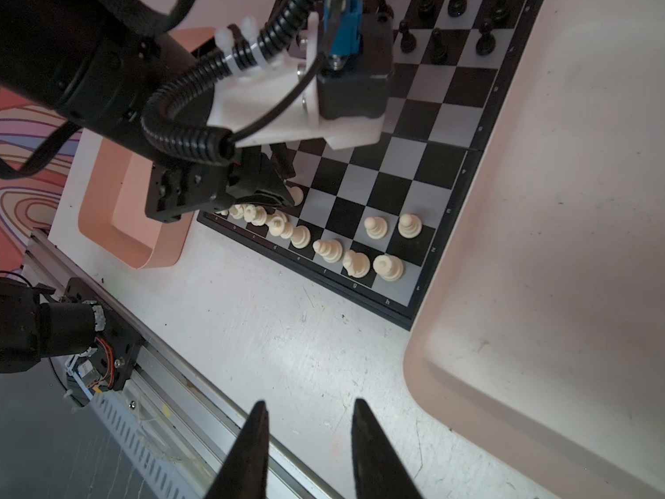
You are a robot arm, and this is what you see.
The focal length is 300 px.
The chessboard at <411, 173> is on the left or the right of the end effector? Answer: Right for the chessboard at <411, 173>.
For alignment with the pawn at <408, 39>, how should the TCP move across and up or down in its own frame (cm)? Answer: Go 8 cm right and 12 cm up.
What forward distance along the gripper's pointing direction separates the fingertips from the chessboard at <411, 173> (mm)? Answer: Approx. 158 mm.
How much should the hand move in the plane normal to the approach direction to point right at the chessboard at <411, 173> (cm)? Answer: Move 8 cm right and 3 cm up.
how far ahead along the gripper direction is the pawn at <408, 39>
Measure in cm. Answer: Looks like 21 cm.
